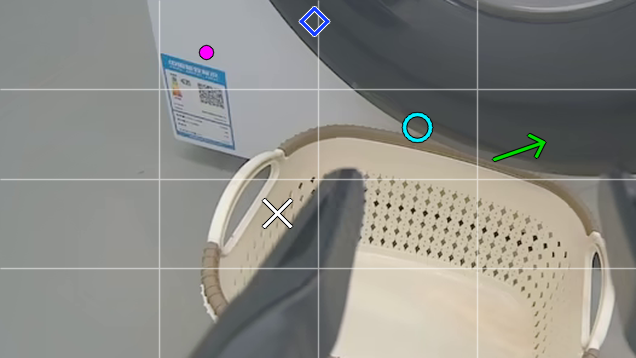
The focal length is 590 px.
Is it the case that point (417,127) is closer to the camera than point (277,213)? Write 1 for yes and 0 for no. 1
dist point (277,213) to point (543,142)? Roughly 26.9 centimetres.
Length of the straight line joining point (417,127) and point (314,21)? Roughly 12.1 centimetres.
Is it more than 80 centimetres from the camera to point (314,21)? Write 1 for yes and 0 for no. 0
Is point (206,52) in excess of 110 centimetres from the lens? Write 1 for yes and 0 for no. 0
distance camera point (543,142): Roughly 36.2 centimetres.
